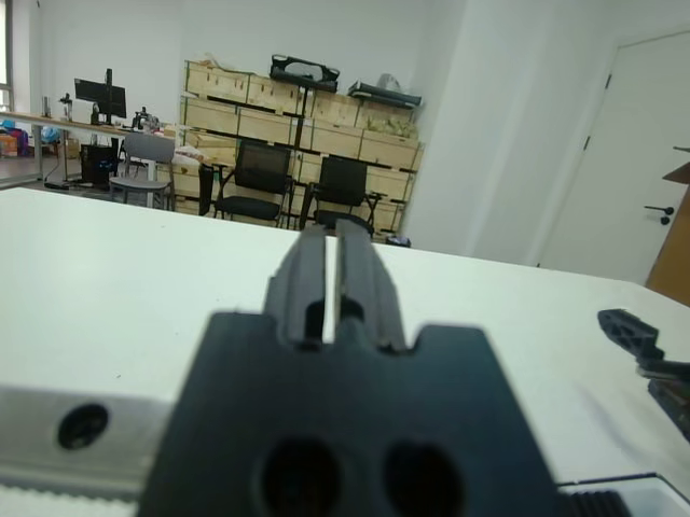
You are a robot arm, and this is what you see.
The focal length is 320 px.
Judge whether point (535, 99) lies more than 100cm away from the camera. yes
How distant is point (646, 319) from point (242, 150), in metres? 2.688
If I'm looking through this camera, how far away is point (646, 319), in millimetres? 542
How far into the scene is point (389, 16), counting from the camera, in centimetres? 284.9
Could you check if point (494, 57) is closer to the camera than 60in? no
